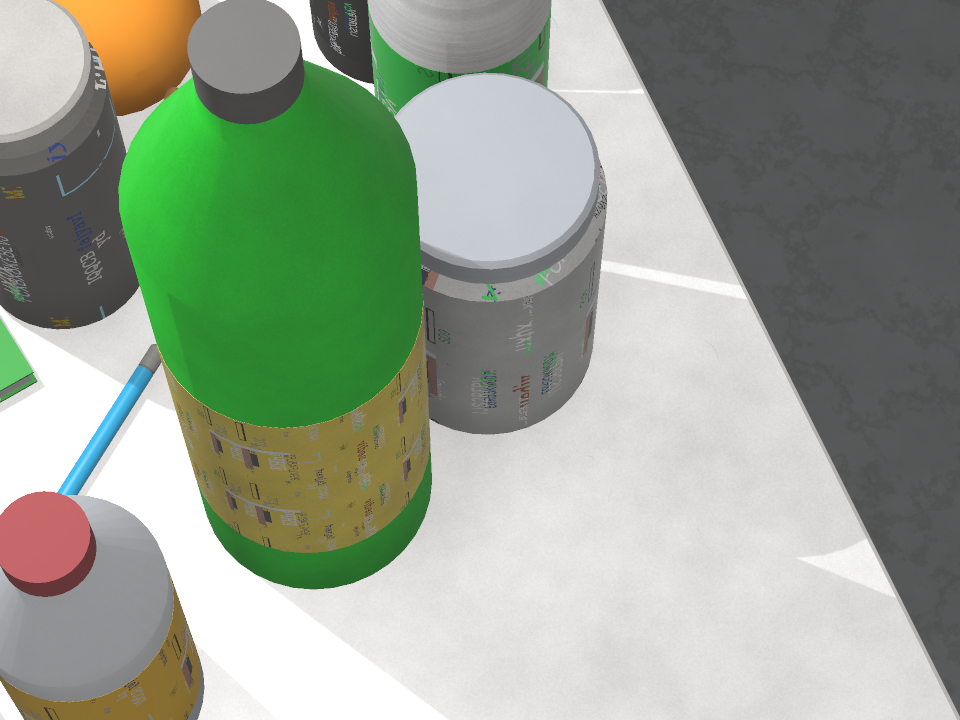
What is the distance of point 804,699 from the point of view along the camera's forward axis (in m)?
0.88

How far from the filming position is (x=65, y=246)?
880 mm

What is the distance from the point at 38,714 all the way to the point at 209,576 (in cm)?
11.3

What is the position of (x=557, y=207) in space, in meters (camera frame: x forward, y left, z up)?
(0.807, -0.026, 0.051)

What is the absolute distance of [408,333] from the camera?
2.482 ft

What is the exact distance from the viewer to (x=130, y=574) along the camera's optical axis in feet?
2.52

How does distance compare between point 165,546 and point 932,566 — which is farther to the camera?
point 932,566

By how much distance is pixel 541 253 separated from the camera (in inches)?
31.55

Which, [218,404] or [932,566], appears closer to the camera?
[218,404]

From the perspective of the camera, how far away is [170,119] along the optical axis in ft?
2.22

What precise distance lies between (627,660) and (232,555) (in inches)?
6.03

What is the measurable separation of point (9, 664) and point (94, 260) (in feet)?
0.62

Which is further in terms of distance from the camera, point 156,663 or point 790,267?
point 790,267

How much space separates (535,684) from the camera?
0.89 metres

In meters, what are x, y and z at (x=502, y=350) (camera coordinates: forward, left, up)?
(0.852, -0.008, 0.003)

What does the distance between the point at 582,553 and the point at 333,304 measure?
0.810ft

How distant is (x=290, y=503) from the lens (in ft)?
2.69
